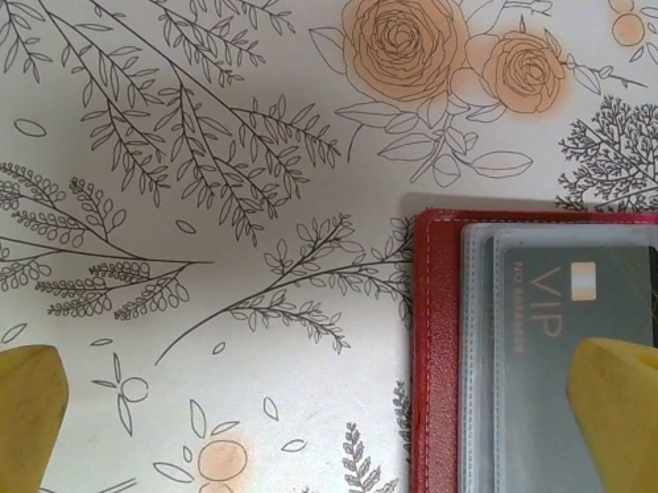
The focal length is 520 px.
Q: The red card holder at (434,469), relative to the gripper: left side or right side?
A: Right, that's it.
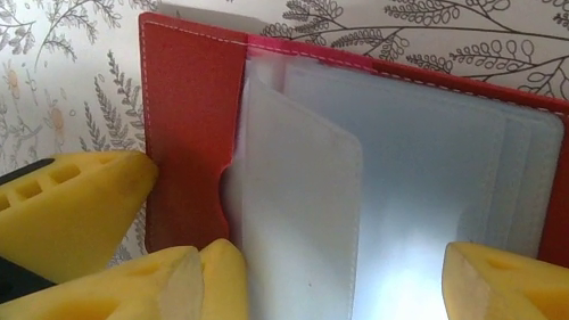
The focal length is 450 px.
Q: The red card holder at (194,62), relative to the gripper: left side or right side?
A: Left, that's it.
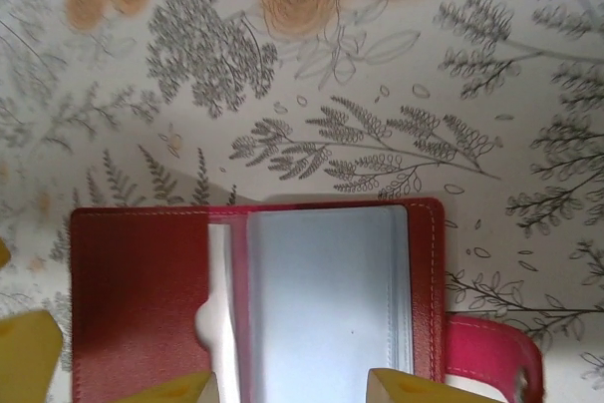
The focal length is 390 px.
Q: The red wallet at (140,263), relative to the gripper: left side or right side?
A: Left, that's it.
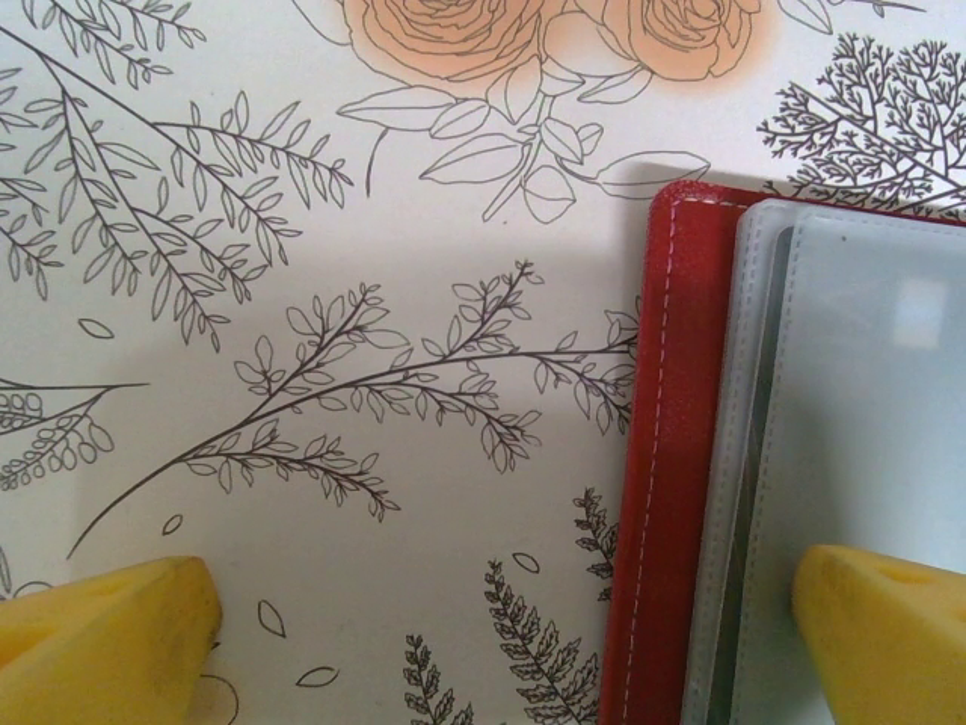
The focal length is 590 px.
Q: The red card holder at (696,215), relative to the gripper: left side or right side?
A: Right, that's it.
